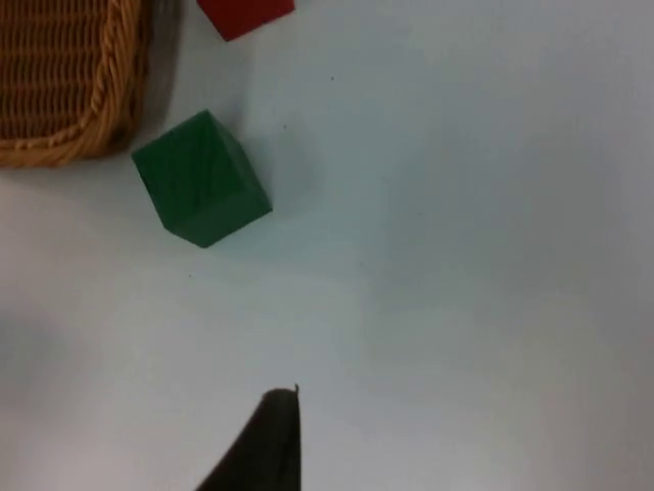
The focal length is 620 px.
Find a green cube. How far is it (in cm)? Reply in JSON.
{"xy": [200, 181], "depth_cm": 32.8}
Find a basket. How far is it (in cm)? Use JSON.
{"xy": [74, 55], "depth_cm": 40.5}
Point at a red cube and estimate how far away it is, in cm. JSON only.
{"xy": [235, 17], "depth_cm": 37.6}
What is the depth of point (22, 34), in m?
0.417
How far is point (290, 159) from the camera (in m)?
0.373
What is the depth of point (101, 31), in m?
0.402
